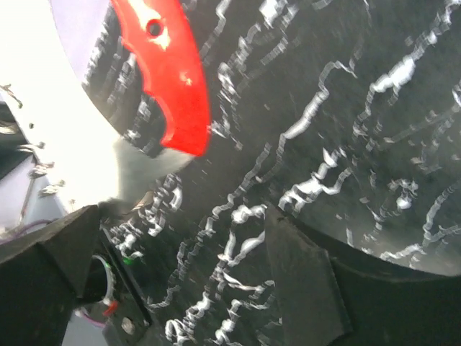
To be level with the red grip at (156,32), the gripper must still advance five centimetres.
